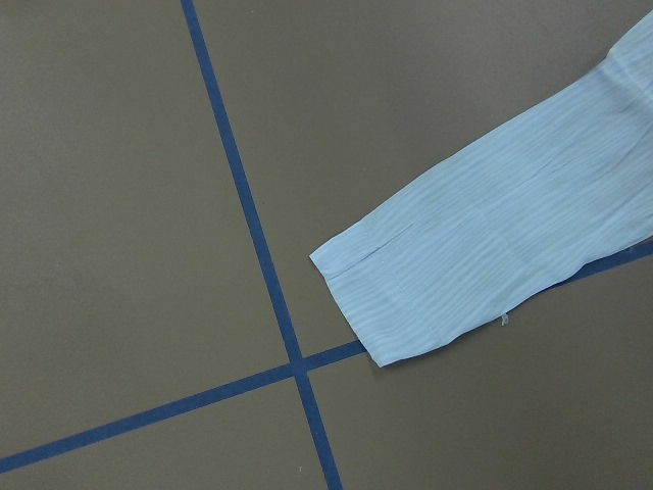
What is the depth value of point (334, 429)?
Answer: Maybe 13.5 inches.
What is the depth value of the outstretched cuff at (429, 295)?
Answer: Maybe 14.0 inches.
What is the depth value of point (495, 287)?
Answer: Maybe 14.0 inches.
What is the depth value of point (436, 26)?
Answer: Maybe 15.7 inches.
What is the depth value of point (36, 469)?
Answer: Maybe 13.5 inches.
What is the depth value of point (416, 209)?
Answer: Maybe 14.5 inches.
